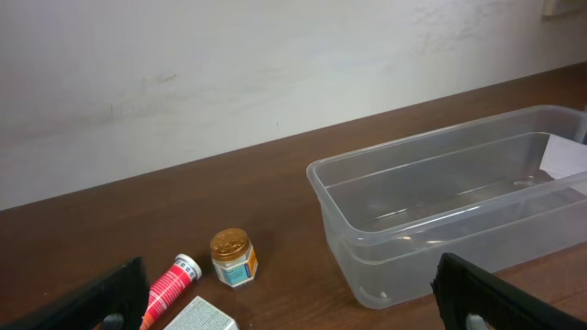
the point at (58, 286) or the point at (47, 14) in front - the point at (58, 286)
the point at (367, 150) z-depth - 32 centimetres
depth of the point at (423, 137) - 34 centimetres
the point at (223, 247) observed depth - 30 centimetres
the point at (285, 36) depth value - 57 centimetres
est. distance the point at (367, 150) to the point at (47, 185) - 60 centimetres
the point at (47, 185) depth estimate - 56 centimetres
distance the point at (423, 137) to the point at (58, 286) - 47 centimetres
